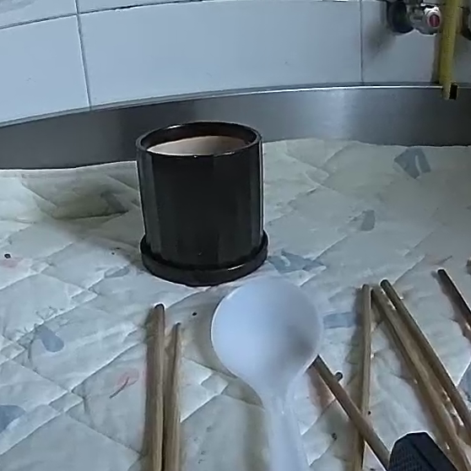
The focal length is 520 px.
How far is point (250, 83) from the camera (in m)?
0.568
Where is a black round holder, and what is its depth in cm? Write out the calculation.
Pixel: (202, 200)
Edges: (141, 206), (263, 200)
Span in the image = √((263 − 141)² + (206 − 200)²) = 122 px
True span ≈ 10.1 cm
Distance = focal length × true span ÷ span in the image = 520 × 10.1 ÷ 122 = 43.0 cm
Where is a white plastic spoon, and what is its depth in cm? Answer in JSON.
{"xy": [276, 377], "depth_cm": 32.0}
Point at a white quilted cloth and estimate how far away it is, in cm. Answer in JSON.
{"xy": [35, 377], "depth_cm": 34.5}
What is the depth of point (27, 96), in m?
0.538
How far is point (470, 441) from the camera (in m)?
0.255
